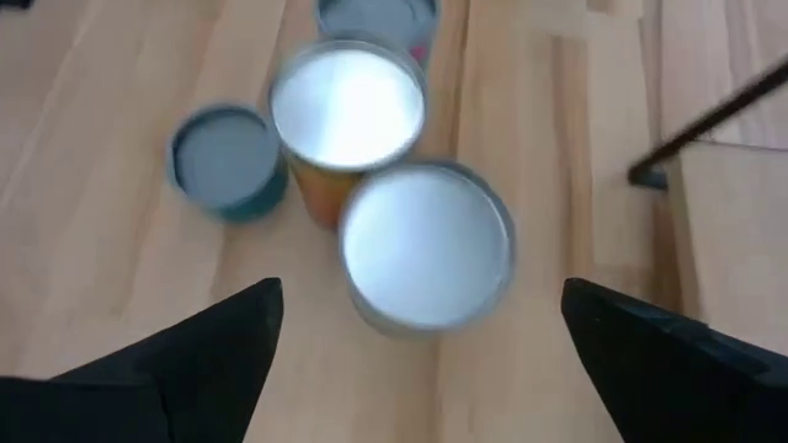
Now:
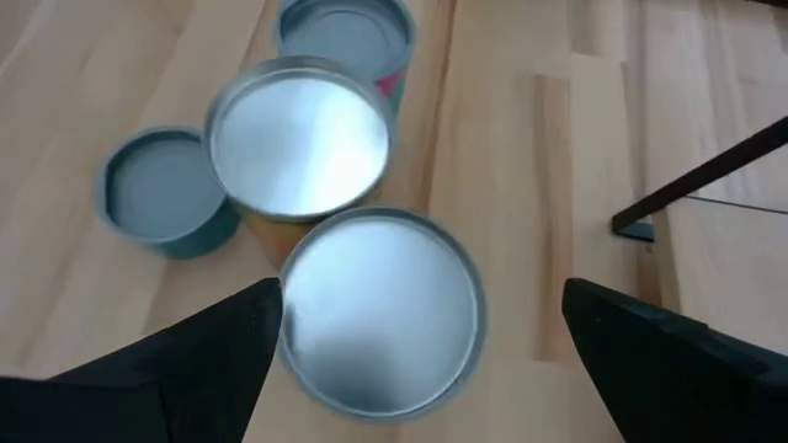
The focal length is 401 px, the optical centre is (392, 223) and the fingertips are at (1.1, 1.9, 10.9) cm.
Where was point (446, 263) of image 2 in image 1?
[480, 207]
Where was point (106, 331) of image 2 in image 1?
[180, 292]
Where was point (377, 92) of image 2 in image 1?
[411, 60]
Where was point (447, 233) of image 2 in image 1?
[480, 180]
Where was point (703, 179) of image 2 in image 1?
[711, 121]
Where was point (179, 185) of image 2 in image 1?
[234, 155]
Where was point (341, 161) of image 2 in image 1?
[383, 122]
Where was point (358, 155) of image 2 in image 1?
[397, 116]
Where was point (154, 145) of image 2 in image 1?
[211, 121]
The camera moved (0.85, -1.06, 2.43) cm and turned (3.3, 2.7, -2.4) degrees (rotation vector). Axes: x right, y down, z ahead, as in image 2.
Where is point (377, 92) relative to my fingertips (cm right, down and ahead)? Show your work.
Match in image 1: (411, 60)
Lens distortion: small
With the camera's turn undone = (411, 60) rotated by (-3.3, -2.7, 2.4) degrees = (398, 87)
Disparity in x = 398 − 377 = 21 px
Pixels from centre = 398 − 392 = 6 px
Depth = (focal length × move right − pixels from centre × move ahead) / disparity = (401 × 0.85 − 6 × 2.43) / 21 = (340.85 − 14.58) / 21 = 326.27 / 21 = 15.5 cm
Right of the camera = (x − centre x) × depth / focal length = (377 − 392) × 15.5 / 401 = -0.6 cm
Down from the camera = (y − centre y) × depth / focal length = (92 − 223) × 15.5 / 401 = -5.1 cm
Offset = (right, down, depth) − fingertips = (-0.6, -5.1, 15.5) − (1.1, 1.9, 10.9) = (-1.7, -7.0, 4.6) cm
Between the fingers? no
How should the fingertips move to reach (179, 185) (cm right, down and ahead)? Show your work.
Match in image 1: (234, 155)
Lens distortion: small
With the camera's turn undone = (234, 155) rotated by (-3.3, -2.7, 2.4) degrees = (216, 170)
Disparity in x = 216 − 179 = 37 px
Pixels from centre = 216 − 392 = -176 px
Depth = (focal length × move right − pixels from centre × move ahead) / disparity = (401 × 0.85 − (-176) × 2.43) / 37 = (340.85 − (-427.68)) / 37 = 768.53 / 37 = 20.8 cm
Right of the camera ≈ -11.2 cm
Down from the camera ≈ -2.0 cm
Offset = (right, down, depth) − fingertips = (-11.2, -2.0, 20.8) − (1.1, 1.9, 10.9) = (-12.3, -3.9, 9.9) cm
Between the fingers? no
